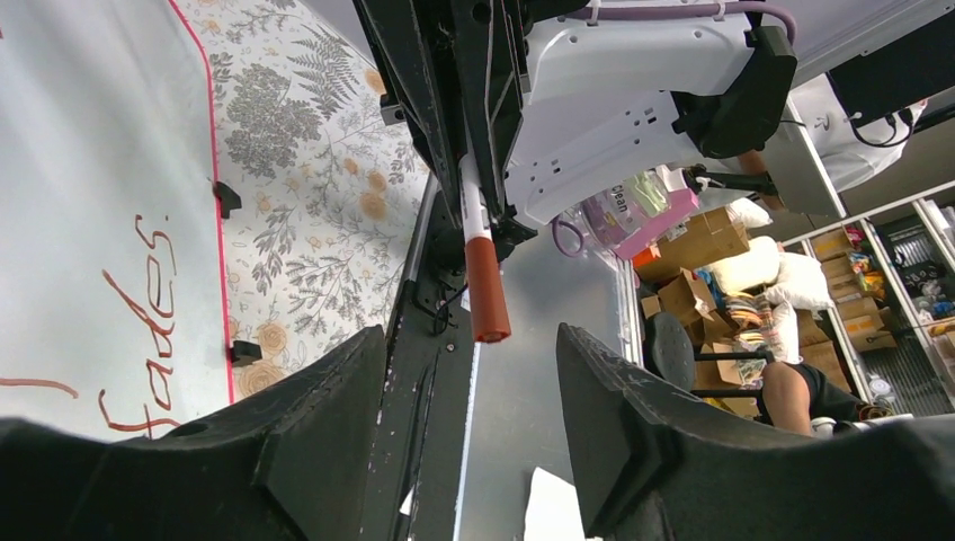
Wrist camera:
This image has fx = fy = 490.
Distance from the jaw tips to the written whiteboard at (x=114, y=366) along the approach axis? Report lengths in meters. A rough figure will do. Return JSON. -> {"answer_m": 0.04}
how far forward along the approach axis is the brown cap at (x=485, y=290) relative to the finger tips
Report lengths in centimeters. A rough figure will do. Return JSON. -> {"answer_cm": 2}
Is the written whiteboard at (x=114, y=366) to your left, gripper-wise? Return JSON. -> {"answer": true}
